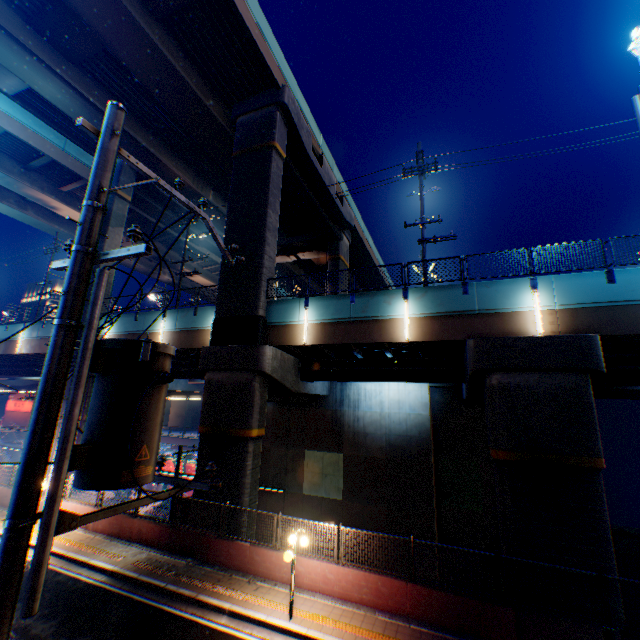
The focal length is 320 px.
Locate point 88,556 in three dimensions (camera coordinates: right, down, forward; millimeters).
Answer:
(-9540, 9746, 13188)

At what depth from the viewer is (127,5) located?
15195 mm

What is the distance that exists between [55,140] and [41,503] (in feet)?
86.9

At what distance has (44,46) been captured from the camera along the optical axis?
17.8 m

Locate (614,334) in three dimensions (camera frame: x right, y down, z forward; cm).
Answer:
(1086, 53, 1180)

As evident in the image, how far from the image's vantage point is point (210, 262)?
4494 centimetres

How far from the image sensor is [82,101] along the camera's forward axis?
2012cm

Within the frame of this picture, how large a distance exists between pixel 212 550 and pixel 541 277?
1747 cm

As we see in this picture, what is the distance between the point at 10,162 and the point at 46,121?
5564 millimetres

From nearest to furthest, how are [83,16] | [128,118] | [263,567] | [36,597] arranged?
1. [36,597]
2. [263,567]
3. [83,16]
4. [128,118]

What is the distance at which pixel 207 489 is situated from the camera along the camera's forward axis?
436 cm

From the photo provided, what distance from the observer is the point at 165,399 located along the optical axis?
399 cm

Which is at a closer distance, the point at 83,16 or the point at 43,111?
the point at 83,16

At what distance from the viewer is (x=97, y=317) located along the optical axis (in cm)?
339

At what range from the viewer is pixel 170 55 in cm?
1753

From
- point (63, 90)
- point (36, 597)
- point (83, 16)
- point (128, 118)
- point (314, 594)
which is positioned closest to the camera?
point (36, 597)

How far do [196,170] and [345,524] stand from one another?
30.6 metres

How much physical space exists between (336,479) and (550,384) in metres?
16.0

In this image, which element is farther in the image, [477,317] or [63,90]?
[63,90]

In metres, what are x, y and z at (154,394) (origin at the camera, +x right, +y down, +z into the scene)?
(-1.95, 0.88, 3.78)

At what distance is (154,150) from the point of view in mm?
24391

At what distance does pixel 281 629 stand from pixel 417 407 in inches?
588
